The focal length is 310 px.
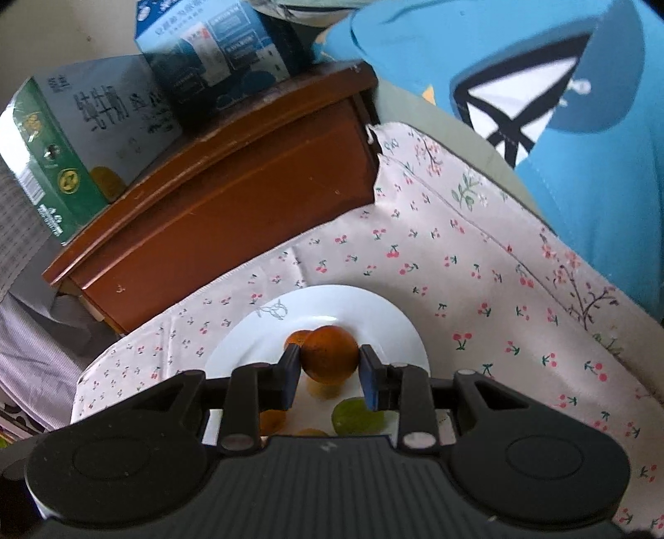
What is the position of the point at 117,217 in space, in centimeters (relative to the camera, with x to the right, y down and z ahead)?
(-23.5, -6.8, 28.0)

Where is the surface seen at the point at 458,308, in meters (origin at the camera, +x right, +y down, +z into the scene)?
(0.104, 0.023, 0.231)

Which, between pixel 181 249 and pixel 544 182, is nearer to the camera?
pixel 544 182

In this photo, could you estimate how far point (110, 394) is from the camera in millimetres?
325

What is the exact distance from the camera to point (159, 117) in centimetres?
41.9

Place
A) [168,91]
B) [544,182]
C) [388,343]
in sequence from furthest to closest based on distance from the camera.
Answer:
[168,91] → [388,343] → [544,182]

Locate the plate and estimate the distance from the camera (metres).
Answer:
(399, 328), 0.225 metres

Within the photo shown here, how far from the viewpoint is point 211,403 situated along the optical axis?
8.5cm

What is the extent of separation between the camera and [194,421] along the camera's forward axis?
6.8cm

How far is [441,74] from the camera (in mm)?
156

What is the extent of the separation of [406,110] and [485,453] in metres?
0.268

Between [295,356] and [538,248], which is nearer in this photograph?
[295,356]

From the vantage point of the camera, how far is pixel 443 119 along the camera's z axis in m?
0.186

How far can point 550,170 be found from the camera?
0.111 metres

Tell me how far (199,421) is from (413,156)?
262mm

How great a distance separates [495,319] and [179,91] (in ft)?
1.923

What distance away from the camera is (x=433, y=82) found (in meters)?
0.169

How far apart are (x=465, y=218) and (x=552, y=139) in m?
0.119
